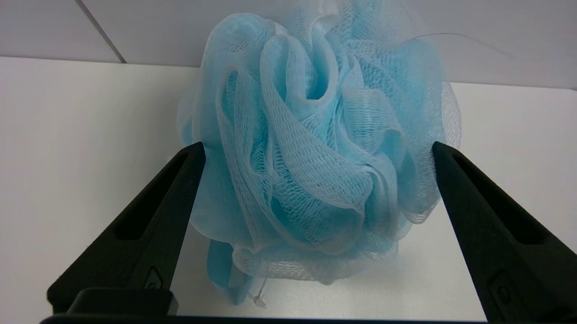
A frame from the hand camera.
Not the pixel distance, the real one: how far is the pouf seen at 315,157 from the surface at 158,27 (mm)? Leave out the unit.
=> 161
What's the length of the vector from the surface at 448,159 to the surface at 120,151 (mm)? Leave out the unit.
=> 209
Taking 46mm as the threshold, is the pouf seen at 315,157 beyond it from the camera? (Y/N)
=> Y
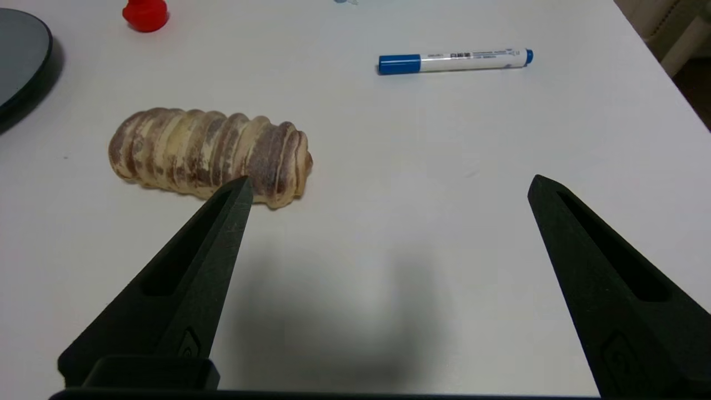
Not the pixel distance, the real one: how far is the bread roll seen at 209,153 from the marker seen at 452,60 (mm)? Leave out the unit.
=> 238
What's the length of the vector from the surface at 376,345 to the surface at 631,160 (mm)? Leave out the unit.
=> 253
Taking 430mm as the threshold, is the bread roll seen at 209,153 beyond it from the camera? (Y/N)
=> N
